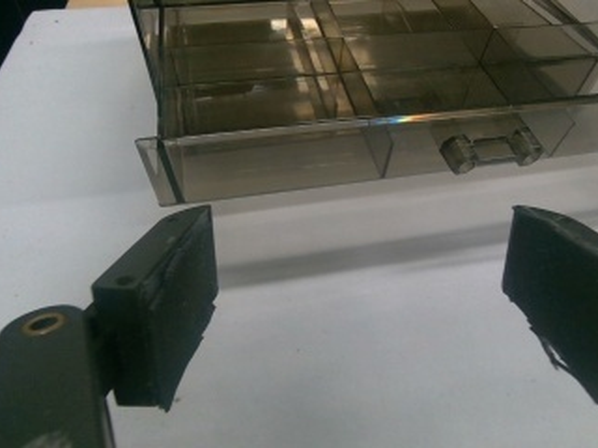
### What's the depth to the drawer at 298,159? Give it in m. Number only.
0.137

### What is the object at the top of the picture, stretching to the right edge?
A see-through drawer with compartments

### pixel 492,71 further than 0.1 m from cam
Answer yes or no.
Yes

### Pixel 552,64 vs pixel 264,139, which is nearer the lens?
pixel 264,139

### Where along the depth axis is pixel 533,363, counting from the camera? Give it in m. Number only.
0.139

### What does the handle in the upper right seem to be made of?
It seems to be made of clear, tinted plastic.

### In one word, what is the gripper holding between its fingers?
Nothing

